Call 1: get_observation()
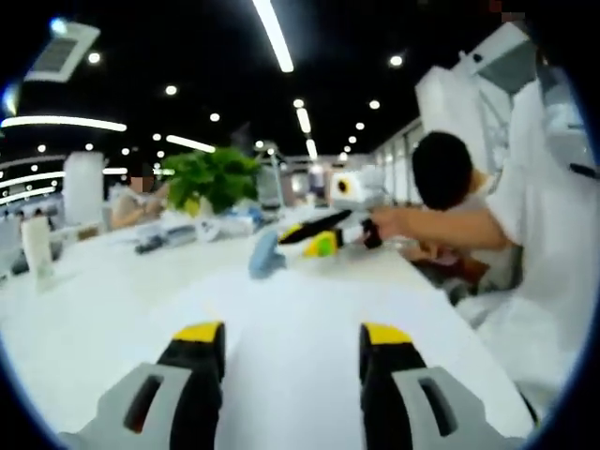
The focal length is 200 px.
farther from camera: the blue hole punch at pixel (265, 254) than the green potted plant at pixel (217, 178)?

no

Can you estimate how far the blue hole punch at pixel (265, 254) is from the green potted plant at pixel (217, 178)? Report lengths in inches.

13.2

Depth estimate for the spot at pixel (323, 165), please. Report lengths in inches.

252.9

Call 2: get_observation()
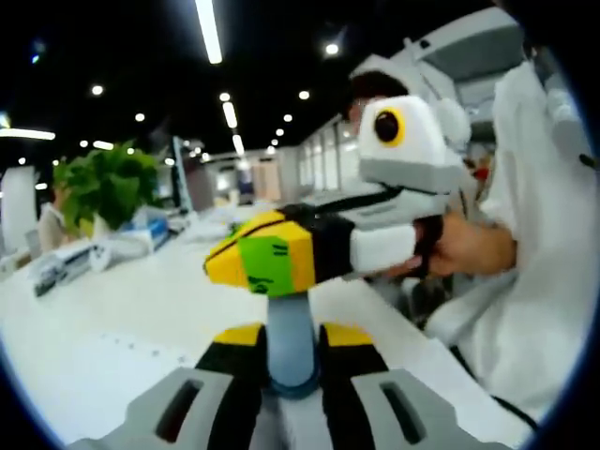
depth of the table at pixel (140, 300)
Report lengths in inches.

6.6

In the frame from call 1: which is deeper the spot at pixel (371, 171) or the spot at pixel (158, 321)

spot at pixel (371, 171)

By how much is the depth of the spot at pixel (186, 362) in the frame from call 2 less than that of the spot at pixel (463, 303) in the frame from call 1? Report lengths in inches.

6.9

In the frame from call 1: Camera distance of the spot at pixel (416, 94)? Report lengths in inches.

83.3

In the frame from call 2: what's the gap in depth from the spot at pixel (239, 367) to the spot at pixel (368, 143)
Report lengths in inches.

2.7

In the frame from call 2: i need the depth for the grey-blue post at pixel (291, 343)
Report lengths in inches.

3.0

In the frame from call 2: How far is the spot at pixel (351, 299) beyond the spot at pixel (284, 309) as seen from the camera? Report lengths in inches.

3.4

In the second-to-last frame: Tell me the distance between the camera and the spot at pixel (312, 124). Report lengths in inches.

181.9

